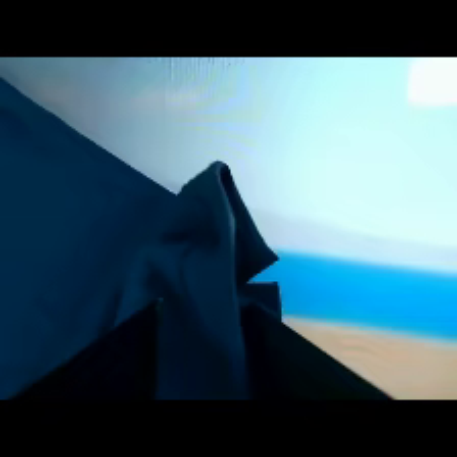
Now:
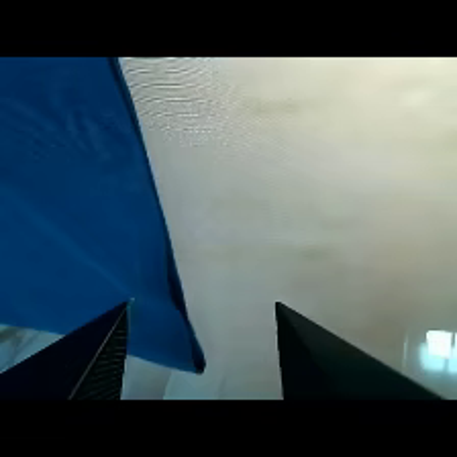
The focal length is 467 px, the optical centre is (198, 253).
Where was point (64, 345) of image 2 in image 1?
on the gripper
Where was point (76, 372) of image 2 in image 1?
on the gripper
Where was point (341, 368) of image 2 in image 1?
on the gripper
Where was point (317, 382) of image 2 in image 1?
on the gripper
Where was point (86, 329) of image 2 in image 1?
on the gripper
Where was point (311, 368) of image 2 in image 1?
on the gripper
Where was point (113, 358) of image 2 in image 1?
on the gripper
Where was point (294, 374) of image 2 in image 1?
on the gripper
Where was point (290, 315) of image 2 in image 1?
on the gripper
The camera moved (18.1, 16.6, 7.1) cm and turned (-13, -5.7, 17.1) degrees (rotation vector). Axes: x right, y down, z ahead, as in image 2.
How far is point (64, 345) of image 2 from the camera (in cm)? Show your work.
Match in image 1: it moves with the camera, so can't triangulate
Depth by eye ≈ 15.1 cm
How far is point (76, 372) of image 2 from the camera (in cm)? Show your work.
Match in image 1: it moves with the camera, so can't triangulate
Depth by eye ≈ 13.5 cm
